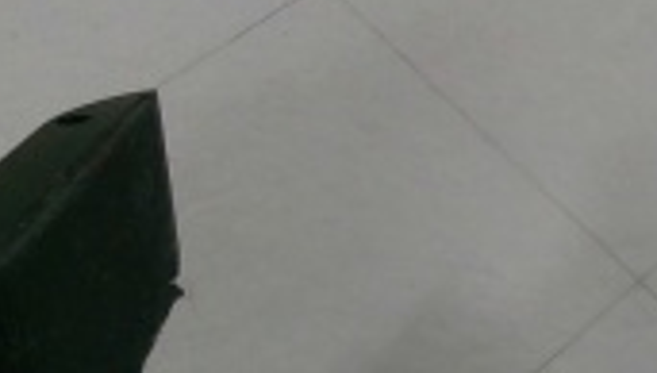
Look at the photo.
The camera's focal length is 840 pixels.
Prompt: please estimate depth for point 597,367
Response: I'd say 5.2 in.

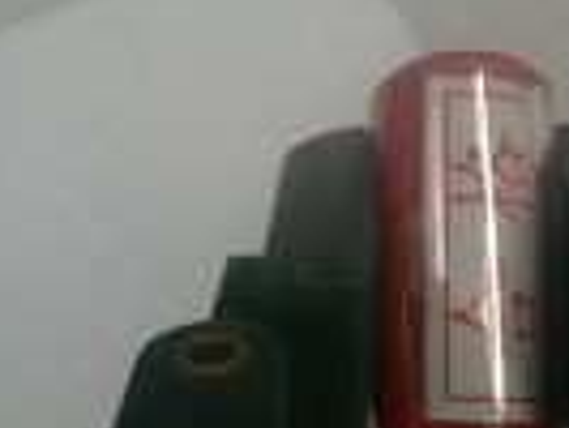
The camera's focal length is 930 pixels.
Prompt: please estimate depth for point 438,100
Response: I'd say 3.7 in.

